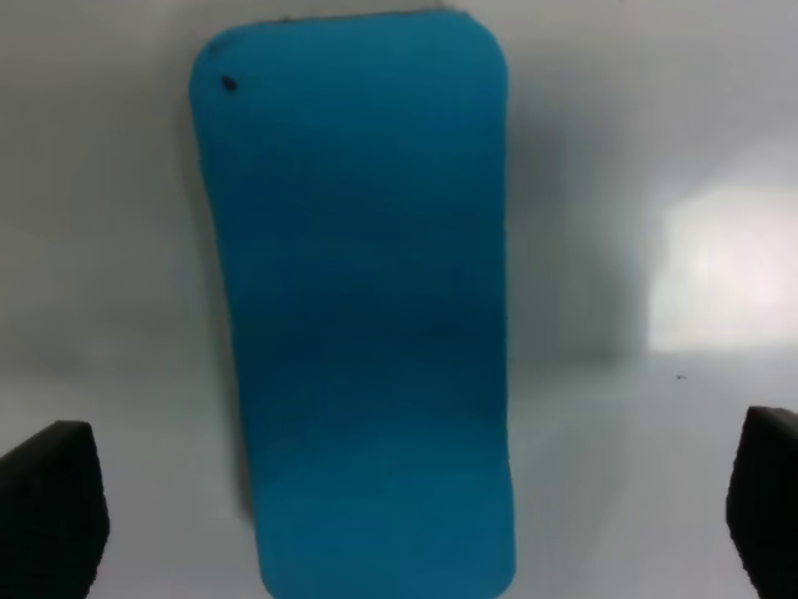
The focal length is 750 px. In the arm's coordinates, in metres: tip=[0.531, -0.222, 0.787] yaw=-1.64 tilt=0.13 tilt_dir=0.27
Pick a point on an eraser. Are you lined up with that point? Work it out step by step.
Eraser: at (362, 311)
Where the gripper would land: (425, 449)
Error right in the image ≈ -0.011 m
Error up in the image ≈ 0.026 m
Image right, in the arm's axes = (cos(yaw), sin(yaw)) = (cos(-1.64), sin(-1.64)) = (-0.069, -0.998)
Image up, in the arm's axes = (-sin(yaw), cos(yaw)) = (0.998, -0.069)
Move = error right * image right + error up * image up = -0.011 * (-0.069, -0.998) + 0.026 * (0.998, -0.069) = (0.027, 0.009) m
New position = tip + move = (0.531, -0.222) + (0.027, 0.009) = (0.558, -0.213) m
Length of the move = sqrt(0.027^2 + 0.009^2) = 0.028 m
Lined up (within 0.02 m)? 0.028 >= 0.02, so no
